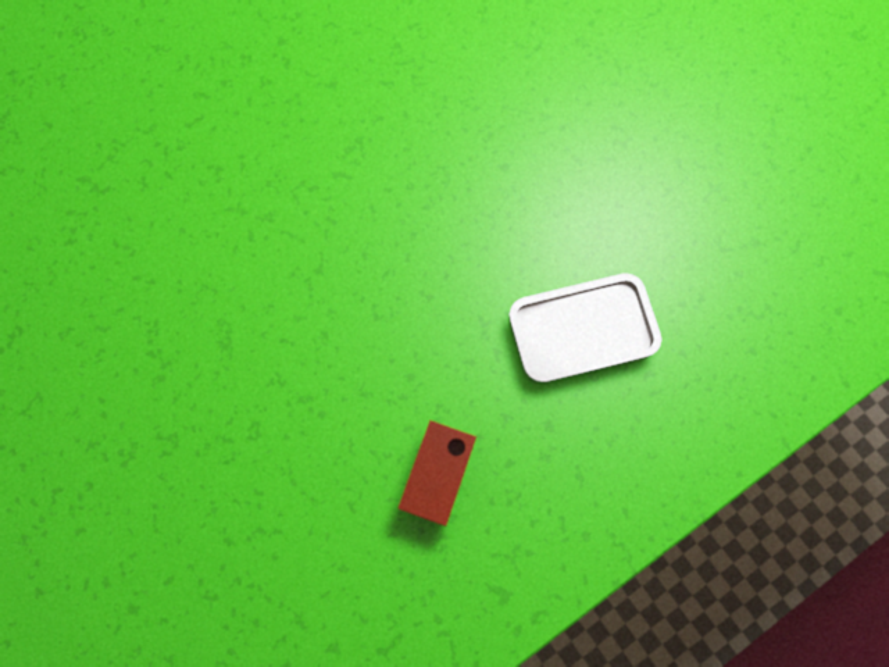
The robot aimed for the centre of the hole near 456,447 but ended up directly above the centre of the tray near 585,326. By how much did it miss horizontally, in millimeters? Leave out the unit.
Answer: 146
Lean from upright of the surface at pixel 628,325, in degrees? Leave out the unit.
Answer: 90
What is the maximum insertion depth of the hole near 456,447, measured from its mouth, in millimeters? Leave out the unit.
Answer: 19
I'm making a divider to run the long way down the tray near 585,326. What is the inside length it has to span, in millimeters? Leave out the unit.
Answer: 106
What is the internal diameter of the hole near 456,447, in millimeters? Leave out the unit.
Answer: 14
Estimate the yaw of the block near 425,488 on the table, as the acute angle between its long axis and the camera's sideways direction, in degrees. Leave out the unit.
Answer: 71
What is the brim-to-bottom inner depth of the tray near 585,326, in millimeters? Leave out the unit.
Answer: 14
